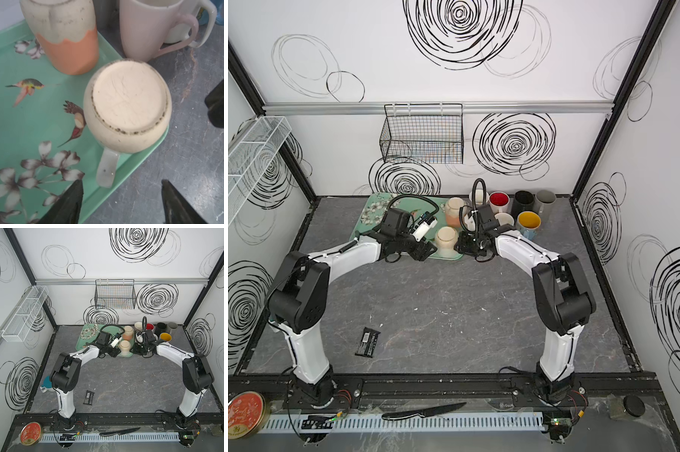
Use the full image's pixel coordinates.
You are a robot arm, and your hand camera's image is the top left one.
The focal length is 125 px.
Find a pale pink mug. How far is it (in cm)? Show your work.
Location: (147, 29)
Endpoints: (120, 30), (197, 30)
Span in the image = 197 - 120 = 77 px
Actual span ~ 10.6 cm
Depth = focal length * actual span / span in the image = 125 * 10.6 / 77 = 17.2 cm
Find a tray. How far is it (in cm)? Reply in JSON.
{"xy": [2, 116], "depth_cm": 18.6}
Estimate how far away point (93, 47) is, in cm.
19.4
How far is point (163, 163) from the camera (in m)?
0.187
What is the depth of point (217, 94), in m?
0.111
